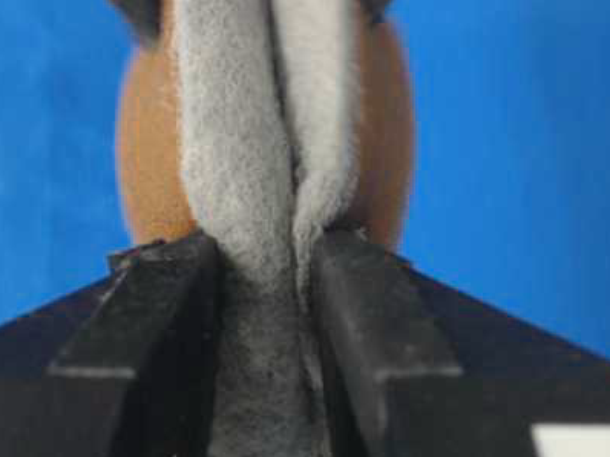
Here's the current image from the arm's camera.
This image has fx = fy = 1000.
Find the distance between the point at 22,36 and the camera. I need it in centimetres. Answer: 32 cm from the camera.
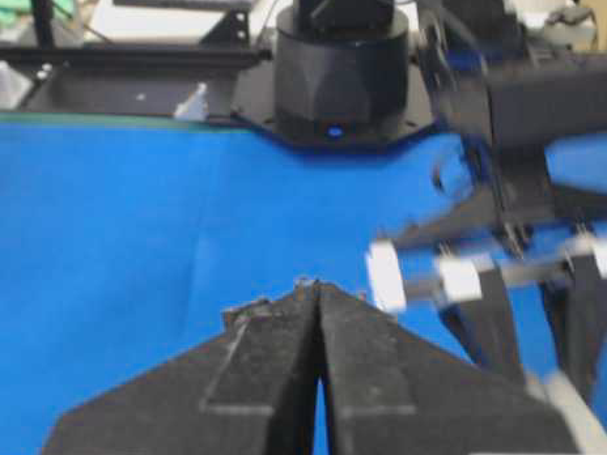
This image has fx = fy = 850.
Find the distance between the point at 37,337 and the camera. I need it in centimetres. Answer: 56 cm from the camera.
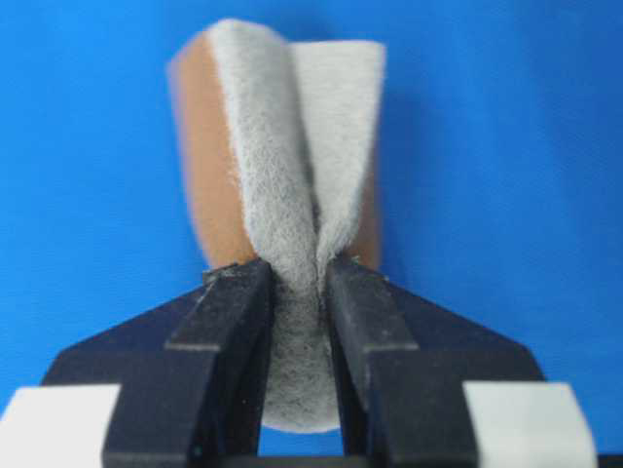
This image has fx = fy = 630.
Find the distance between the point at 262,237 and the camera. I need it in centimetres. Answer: 14 cm from the camera.
